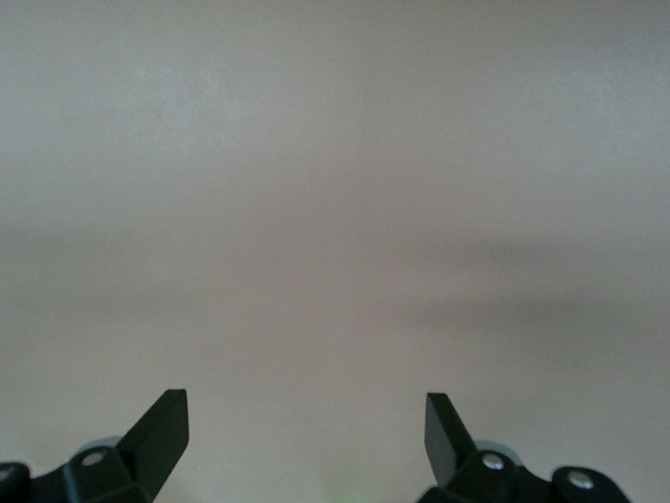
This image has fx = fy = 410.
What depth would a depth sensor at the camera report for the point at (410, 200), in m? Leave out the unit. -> 0.537
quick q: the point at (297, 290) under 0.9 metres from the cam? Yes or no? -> yes
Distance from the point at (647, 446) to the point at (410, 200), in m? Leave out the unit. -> 0.517
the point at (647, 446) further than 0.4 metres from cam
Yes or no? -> yes
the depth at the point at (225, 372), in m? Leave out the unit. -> 0.612
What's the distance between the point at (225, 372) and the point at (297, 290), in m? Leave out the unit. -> 0.175
